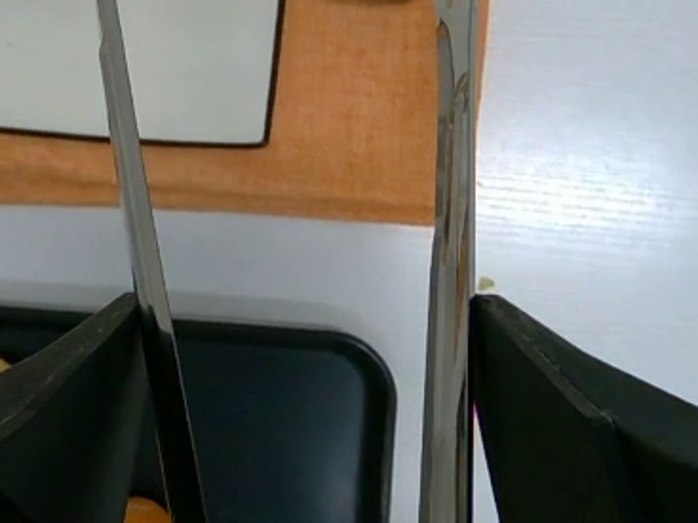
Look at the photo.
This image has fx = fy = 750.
How far away does the surface at (535, 339) sit from the point where this was shot, in centimeters?
12

Looking at this photo, would you say the surface at (88, 369) is nearer to the camera than the surface at (495, 229)? Return a boolean.
true

Camera distance of the surface at (609, 2), in centimeters?
41

What's the camera's distance to the surface at (514, 484), in centimeters?
12

How far apart, point to point, are the surface at (567, 0) and the surface at (495, 229), in centimeters?
13

distance camera the surface at (567, 0)
(Unit: centimeters)
41

What is the depth value of the surface at (217, 485), in centimeters?
44

If I drew a straight line from the surface at (535, 339) to the surface at (514, 484), how long would it be, in centimeters?
2

